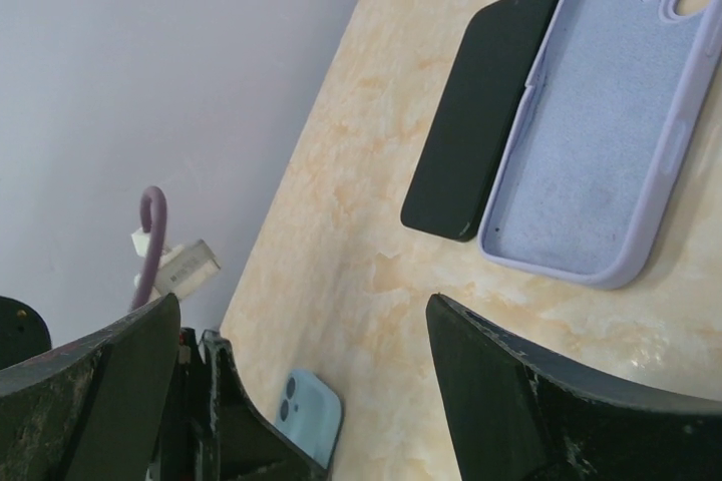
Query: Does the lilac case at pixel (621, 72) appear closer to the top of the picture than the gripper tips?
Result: yes
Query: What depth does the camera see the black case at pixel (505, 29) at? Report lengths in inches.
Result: 9.7in
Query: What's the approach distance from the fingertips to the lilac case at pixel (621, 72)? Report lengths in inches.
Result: 3.5in
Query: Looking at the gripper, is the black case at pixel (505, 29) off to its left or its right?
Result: right
